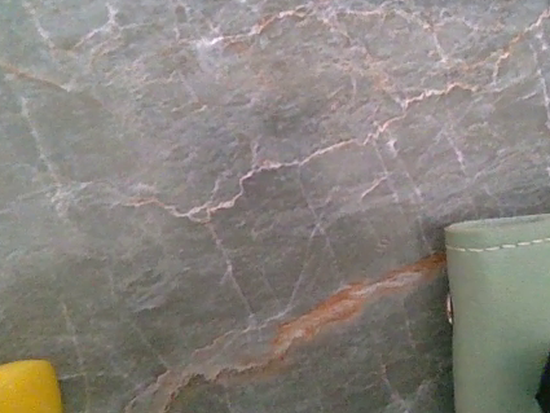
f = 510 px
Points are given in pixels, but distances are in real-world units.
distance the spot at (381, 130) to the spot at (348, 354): 5 centimetres
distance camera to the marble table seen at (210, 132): 10 centimetres
